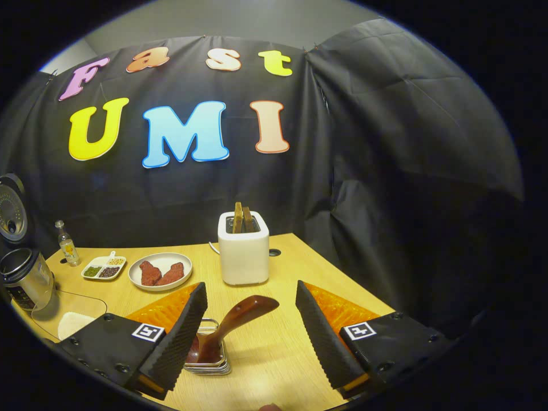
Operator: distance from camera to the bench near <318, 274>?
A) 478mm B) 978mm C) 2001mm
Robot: A) 478mm
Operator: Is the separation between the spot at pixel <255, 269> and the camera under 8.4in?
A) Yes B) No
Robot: B) No
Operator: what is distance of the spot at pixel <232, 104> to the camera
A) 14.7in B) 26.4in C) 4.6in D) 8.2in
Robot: B) 26.4in
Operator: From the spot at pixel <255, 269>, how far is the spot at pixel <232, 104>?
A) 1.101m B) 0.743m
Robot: B) 0.743m
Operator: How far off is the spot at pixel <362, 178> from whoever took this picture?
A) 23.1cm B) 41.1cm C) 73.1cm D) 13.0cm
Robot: C) 73.1cm
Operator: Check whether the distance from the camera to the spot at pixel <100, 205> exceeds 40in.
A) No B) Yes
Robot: A) No
